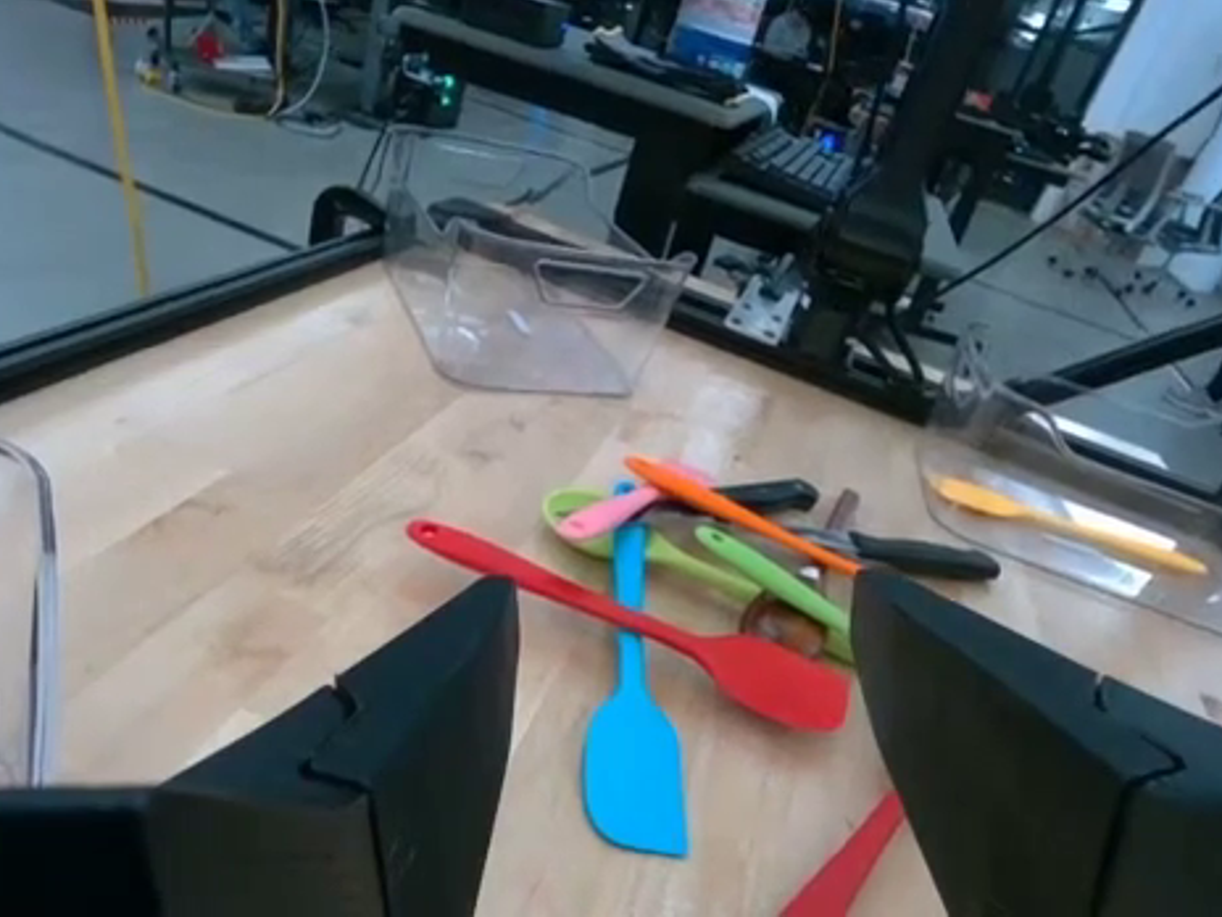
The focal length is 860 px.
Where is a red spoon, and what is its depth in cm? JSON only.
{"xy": [778, 683], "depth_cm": 36.5}
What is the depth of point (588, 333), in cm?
56.3
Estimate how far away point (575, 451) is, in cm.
52.5
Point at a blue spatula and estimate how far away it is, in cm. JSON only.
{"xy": [630, 760], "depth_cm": 32.5}
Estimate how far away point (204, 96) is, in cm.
428.2
